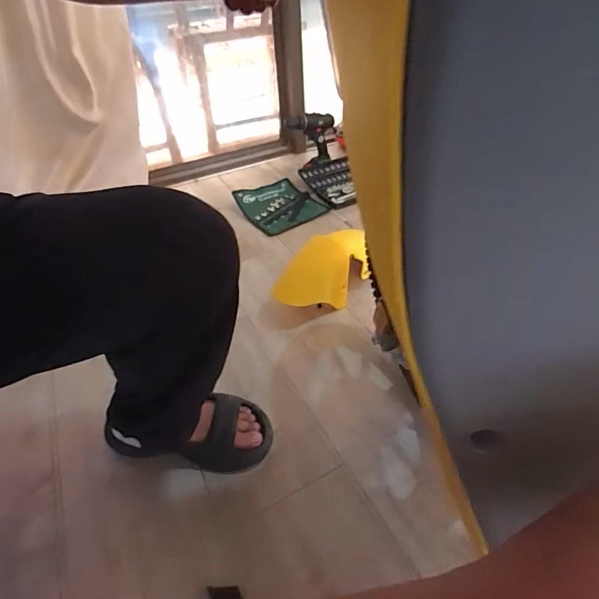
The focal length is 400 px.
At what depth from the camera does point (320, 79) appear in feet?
3.716

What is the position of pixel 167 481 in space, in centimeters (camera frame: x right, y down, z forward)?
(-20.4, 28.0, 62.2)

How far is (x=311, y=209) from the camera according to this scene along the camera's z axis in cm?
119.7

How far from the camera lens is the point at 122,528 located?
0.571m

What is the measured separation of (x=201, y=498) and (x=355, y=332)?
417 mm

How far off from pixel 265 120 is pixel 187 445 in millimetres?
1426

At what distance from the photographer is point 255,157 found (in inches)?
59.22

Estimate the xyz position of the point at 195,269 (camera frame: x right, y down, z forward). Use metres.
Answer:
(-0.108, -0.031, 0.413)

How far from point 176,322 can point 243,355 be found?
0.348 m

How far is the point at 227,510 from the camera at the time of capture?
59.3 cm

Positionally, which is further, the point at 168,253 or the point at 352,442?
the point at 352,442

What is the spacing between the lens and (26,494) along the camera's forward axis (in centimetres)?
61.8

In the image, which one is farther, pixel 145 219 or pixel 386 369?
pixel 386 369

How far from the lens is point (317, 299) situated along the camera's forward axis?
2.665 feet

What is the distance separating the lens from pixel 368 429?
2.174 feet

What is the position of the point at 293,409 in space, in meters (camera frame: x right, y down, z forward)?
(-0.011, 0.189, 0.697)

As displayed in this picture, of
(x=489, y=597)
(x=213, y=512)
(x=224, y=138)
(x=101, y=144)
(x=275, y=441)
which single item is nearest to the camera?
(x=489, y=597)

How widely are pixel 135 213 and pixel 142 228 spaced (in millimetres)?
19

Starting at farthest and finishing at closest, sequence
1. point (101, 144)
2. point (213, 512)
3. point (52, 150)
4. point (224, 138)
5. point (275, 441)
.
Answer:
point (224, 138) > point (101, 144) > point (52, 150) > point (275, 441) > point (213, 512)

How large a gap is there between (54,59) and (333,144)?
1088mm

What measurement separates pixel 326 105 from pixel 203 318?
1.026 meters

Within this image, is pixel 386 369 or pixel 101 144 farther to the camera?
pixel 101 144

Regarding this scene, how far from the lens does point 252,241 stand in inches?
43.25
